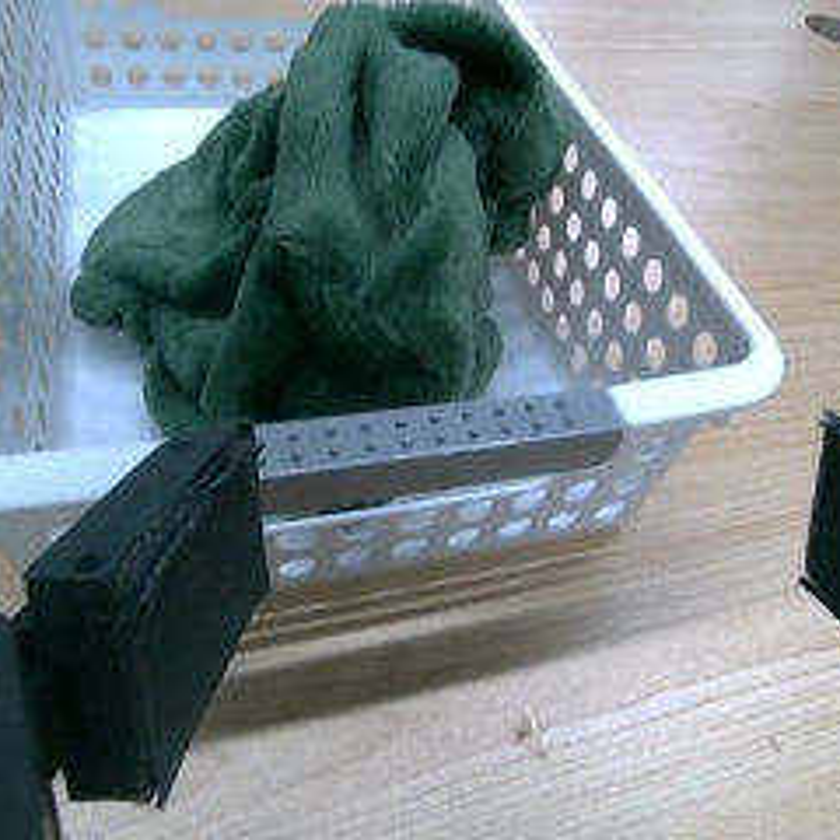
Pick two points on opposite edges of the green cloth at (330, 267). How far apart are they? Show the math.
Real size ≈ 13.5 cm
Endpoints: (160, 426), (542, 71)
Apparent size = √((542 − 160)² + (426 − 71)²) = 521 px
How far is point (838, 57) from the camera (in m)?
0.493
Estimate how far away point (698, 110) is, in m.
0.410
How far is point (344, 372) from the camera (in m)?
0.167
